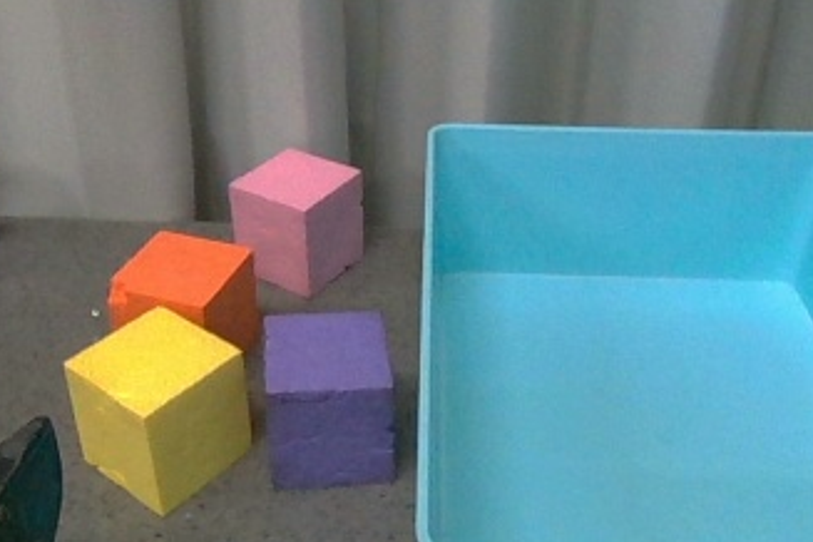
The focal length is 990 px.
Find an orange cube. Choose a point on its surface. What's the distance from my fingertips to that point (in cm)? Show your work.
Where the fingertips would meet: pixel (444, 446), depth ~ 10.0 cm
Orange cube: pixel (192, 274), depth ~ 52.6 cm
Ahead = object depth - fingertip depth = 52.6 - 10.0 = 42.6 cm
Right of the fingertips ~ -10.0 cm
Down from the fingertips ~ 0.5 cm
Distance = sqrt(ahead**2 + right**2 + down**2) = sqrt(42.6**2 + (-10.0)**2 + 0.5**2) = 43.8 cm
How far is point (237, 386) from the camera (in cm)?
46.9
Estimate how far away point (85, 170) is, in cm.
69.8
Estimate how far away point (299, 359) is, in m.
0.46
